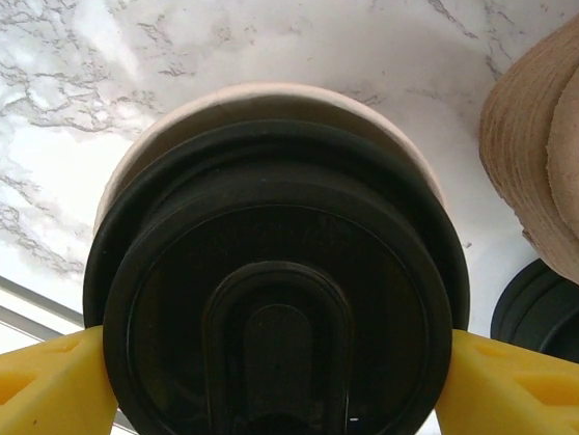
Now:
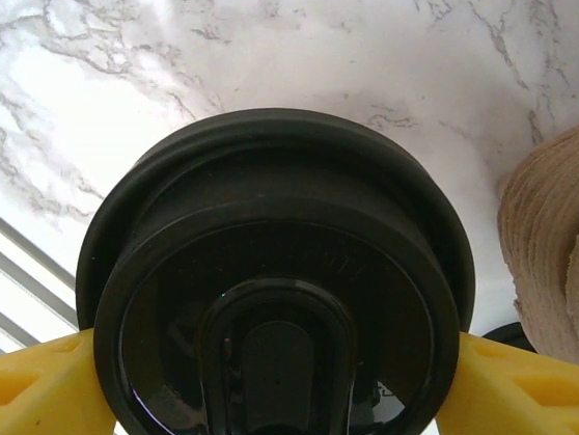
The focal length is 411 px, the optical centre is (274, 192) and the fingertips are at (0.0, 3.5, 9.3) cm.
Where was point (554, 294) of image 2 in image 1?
[548, 209]
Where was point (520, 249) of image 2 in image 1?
[507, 179]
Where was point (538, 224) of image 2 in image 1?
[513, 150]
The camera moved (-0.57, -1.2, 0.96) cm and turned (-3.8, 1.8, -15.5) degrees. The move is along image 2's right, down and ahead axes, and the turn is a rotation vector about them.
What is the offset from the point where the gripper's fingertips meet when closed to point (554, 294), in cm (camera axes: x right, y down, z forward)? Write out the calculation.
Match in image 1: (548, 209)
Lens distortion: small
Corrected for the turn = (548, 209) rotated by (3.8, -1.8, 15.5) degrees = (518, 251)
Parallax in y = 251 - 294 = -43 px
Pixels from centre = 251 - 192 = 59 px
Depth = (focal length · move down - pixels from centre · move ahead) / parallax = (411 · (-1.2) - 59 · 0.96) / (-43) = (-493.2 - 56.64) / (-43) = -549.84 / (-43) = 12.8 cm
Right of the camera = (x - centre x) · depth / focal length = (554 - 274) · 12.8 / 411 = 8.7 cm
Down from the camera = (y - centre y) · depth / focal length = (294 - 192) · 12.8 / 411 = 3.2 cm
From the fingertips = (right, down, depth) - fingertips = (8.7, 3.2, 12.8) - (0.0, 3.5, 9.3) = (8.7, -0.3, 3.5) cm
Between the fingers? no
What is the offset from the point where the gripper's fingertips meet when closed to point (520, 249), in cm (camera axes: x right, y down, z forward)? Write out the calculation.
Match in image 1: (507, 179)
Lens distortion: small
Corrected for the turn = (507, 179) rotated by (3.8, -1.8, 15.5) degrees = (489, 212)
Parallax in y = 212 - 249 = -37 px
Pixels from centre = 212 - 192 = 20 px
Depth = (focal length · move down - pixels from centre · move ahead) / parallax = (411 · (-1.2) - 20 · 0.96) / (-37) = (-493.2 - 19.2) / (-37) = -512.4 / (-37) = 13.8 cm
Right of the camera ≈ 8.4 cm
Down from the camera ≈ 2.0 cm
From the fingertips = (right, down, depth) - fingertips = (8.4, 2.0, 13.8) - (0.0, 3.5, 9.3) = (8.4, -1.5, 4.5) cm
Between the fingers? no
